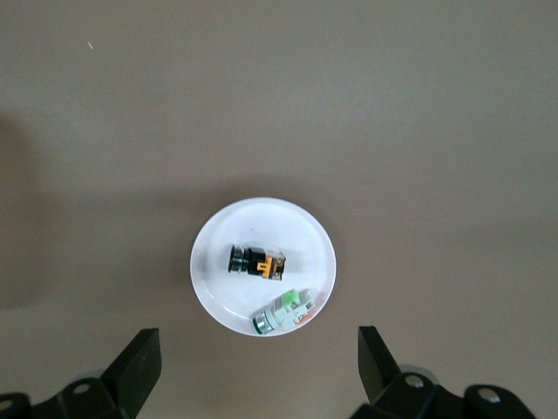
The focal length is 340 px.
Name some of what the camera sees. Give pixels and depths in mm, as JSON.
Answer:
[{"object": "switch", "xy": [255, 261], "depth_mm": 401}]

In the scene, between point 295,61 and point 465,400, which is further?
point 295,61

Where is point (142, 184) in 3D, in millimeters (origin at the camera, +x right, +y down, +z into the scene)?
(-173, -33, 421)

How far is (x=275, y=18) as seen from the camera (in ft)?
1.27

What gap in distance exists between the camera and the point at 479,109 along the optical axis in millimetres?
409

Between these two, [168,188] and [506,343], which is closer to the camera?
[168,188]

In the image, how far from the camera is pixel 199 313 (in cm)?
45.4

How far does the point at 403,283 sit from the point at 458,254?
81mm

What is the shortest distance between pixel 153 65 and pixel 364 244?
13.42 inches

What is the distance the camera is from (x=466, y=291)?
453mm

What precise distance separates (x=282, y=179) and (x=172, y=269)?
18.7 centimetres

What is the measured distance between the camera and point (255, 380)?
1.553 feet

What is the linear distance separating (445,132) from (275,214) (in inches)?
9.14

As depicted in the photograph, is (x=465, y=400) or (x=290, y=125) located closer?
(x=465, y=400)

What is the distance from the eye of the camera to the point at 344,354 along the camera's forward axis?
1.537 ft

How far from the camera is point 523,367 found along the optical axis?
1.561ft

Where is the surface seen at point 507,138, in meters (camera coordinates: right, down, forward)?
(0.282, -0.090, 0.416)

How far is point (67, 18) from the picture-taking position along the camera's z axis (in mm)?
384
